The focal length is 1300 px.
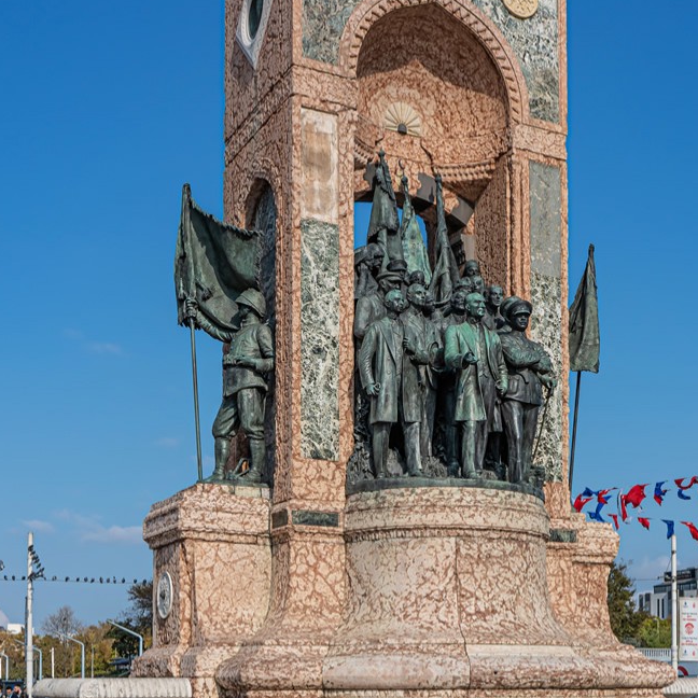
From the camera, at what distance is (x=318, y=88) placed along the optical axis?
1419 centimetres

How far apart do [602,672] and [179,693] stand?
3991mm

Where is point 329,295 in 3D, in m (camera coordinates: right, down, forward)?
(-0.21, -0.56, 13.82)

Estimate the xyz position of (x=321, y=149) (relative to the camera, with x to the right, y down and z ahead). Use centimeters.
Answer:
(-30, -216, 1414)

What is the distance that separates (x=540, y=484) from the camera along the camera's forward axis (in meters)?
14.8

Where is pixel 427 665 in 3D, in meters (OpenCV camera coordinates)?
(0.69, 2.80, 11.54)

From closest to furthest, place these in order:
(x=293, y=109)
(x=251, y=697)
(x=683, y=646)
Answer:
(x=251, y=697)
(x=293, y=109)
(x=683, y=646)

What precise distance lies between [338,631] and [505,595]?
1642 millimetres

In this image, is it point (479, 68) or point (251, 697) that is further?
point (479, 68)

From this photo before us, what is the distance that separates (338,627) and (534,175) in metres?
6.09

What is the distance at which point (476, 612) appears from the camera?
1219 centimetres

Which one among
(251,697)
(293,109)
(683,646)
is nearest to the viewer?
(251,697)

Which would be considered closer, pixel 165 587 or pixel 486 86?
pixel 165 587

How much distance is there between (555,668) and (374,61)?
797 cm

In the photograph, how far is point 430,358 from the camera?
1359 cm

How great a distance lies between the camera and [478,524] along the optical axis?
12.4 metres

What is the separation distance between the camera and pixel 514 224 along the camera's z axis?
50.7 feet

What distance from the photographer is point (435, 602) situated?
1222cm

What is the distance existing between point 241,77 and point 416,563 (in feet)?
21.8

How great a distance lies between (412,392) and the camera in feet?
44.3

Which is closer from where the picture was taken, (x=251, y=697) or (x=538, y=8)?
(x=251, y=697)

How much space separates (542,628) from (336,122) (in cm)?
581

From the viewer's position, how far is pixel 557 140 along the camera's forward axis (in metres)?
15.8
